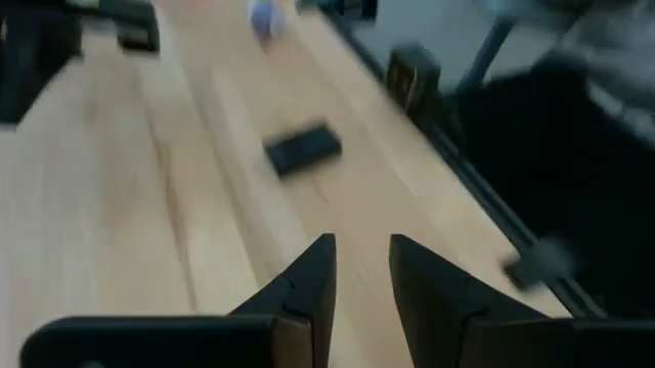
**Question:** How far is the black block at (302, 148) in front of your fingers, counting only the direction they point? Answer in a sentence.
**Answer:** In the gripper's forward direction, the gap from the tips to the black block at (302, 148) measures 0.181 m.

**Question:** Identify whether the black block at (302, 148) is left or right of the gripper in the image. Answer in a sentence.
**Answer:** To grasp the black block at (302, 148), the jaws have to slide left.

